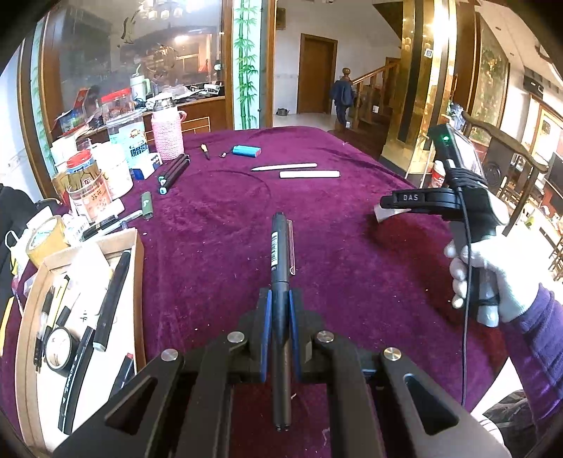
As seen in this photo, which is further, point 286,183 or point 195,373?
point 286,183

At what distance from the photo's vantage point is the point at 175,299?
0.698ft

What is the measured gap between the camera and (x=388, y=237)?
0.304 meters

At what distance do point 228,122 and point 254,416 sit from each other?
1.360 m

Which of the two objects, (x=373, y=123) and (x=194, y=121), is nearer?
(x=194, y=121)

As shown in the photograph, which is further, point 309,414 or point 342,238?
point 342,238

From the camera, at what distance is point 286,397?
0.078m

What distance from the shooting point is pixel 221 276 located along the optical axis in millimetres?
243

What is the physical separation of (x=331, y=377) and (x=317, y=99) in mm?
5412

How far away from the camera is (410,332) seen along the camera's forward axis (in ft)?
0.619

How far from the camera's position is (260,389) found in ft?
0.500

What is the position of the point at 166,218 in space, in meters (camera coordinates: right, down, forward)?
(-0.186, -0.030, 0.320)

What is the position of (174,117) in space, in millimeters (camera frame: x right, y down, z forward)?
(-266, -301, 437)

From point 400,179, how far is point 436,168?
211.1 cm

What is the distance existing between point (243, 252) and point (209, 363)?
0.701 feet

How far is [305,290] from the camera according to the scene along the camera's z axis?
0.234 m

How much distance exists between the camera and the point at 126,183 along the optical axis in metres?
0.376

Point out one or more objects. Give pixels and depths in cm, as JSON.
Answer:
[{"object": "white pen", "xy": [283, 167], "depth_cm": 46.1}, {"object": "green lighter", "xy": [147, 205], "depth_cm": 33.1}, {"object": "pink cup", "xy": [167, 136], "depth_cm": 45.5}, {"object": "purple tablecloth", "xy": [211, 229], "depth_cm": 30.4}, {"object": "open cardboard box", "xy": [138, 247], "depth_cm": 23.4}, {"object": "small screwdriver", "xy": [205, 150], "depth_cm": 53.8}]
